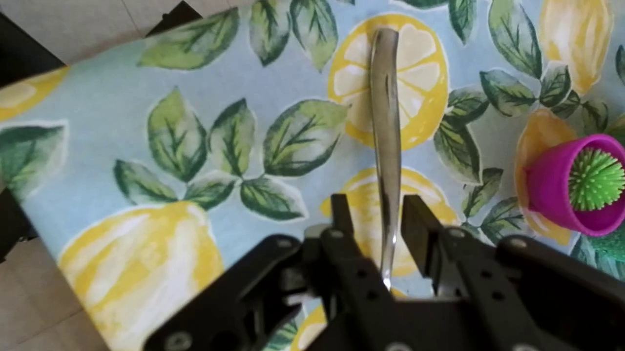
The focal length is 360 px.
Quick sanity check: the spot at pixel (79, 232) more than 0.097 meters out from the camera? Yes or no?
Yes.
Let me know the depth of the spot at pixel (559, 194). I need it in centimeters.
About 20.4 centimeters.
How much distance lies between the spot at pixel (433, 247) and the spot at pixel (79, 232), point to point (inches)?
About 5.8 inches.
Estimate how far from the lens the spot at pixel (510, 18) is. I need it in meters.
About 0.228 meters.
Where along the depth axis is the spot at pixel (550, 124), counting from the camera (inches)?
About 9.4 inches.
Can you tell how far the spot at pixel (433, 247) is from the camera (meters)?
About 0.135 meters.
